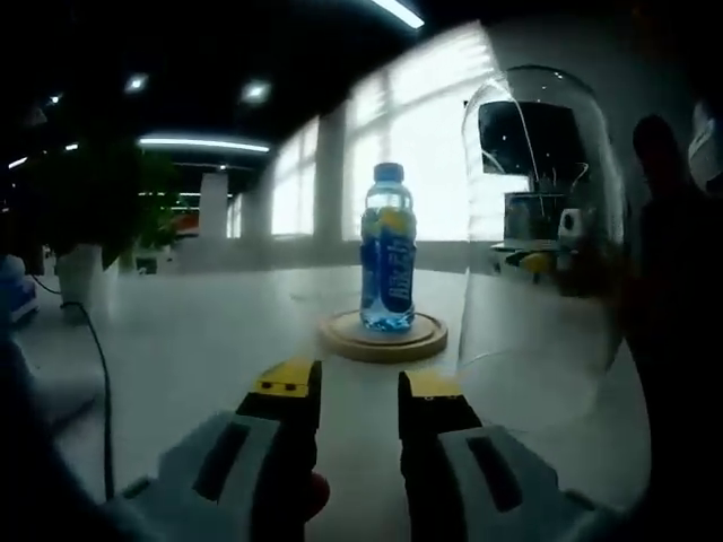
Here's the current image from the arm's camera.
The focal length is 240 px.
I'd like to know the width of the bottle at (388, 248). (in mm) 65 millimetres
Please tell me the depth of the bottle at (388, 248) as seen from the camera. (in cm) 27.2 centimetres
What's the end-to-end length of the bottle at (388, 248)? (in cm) 20.9 centimetres
